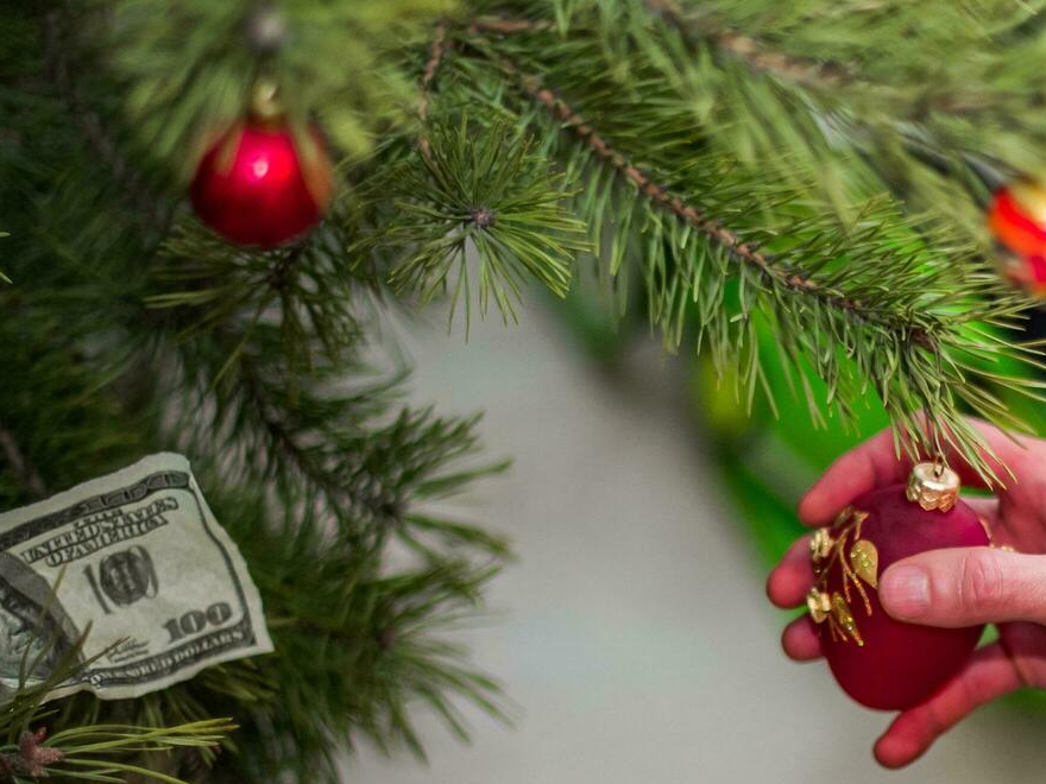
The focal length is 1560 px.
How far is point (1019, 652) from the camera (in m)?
0.704
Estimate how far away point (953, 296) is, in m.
0.437
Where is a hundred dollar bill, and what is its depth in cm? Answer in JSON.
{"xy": [44, 606], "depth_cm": 48.1}
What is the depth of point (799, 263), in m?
0.443
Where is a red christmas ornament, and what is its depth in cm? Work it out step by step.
Location: (856, 585)
Opposite edges: (873, 708), (918, 465)
Size in pixels = sqrt((918 - 873)^2 + (708 - 465)^2) = 247 px
Actual size: about 8.8 cm
Depth = focal length * actual size / size in pixels = 1560 * 8.8 / 247 = 55.6 cm
